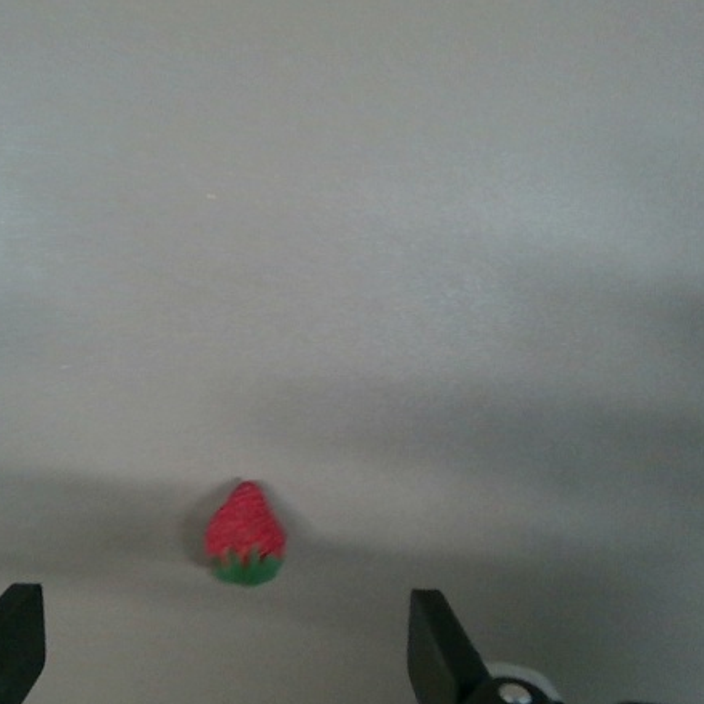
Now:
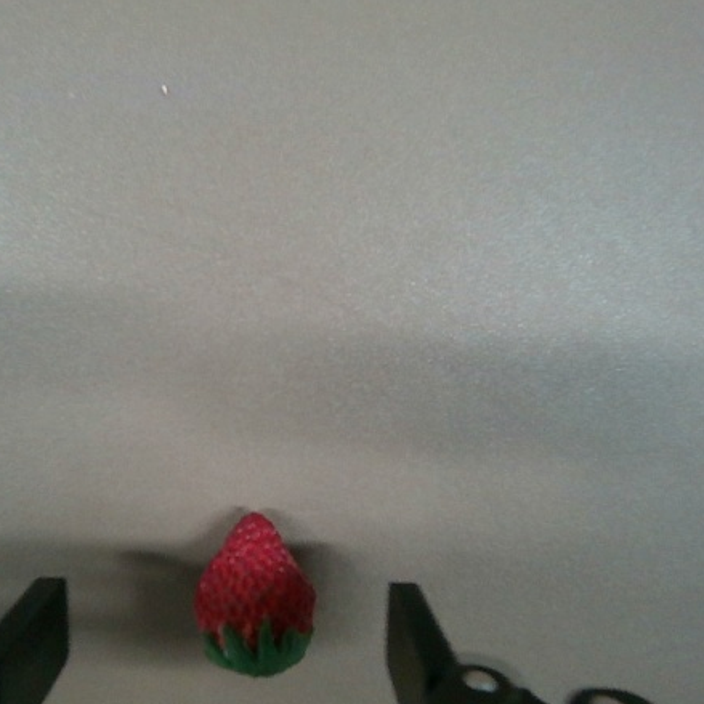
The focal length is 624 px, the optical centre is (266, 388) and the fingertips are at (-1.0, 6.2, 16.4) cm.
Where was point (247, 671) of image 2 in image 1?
[238, 582]
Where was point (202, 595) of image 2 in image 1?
[211, 531]
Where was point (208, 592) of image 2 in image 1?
[215, 529]
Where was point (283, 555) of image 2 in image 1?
[268, 510]
